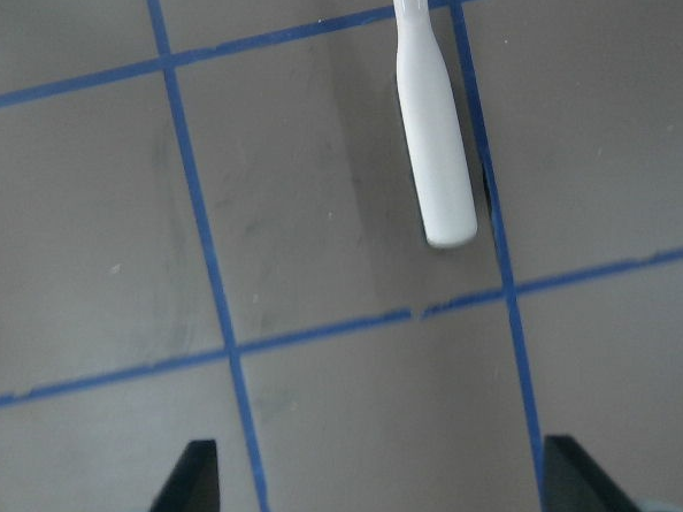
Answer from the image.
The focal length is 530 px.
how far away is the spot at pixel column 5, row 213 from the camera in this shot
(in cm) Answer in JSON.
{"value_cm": 43.6}
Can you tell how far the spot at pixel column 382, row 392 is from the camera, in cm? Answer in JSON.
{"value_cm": 45.1}
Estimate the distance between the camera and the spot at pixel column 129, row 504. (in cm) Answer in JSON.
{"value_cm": 45.7}
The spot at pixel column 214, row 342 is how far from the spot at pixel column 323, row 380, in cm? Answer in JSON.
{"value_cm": 9.7}
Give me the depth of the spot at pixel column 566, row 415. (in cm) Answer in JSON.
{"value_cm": 45.4}
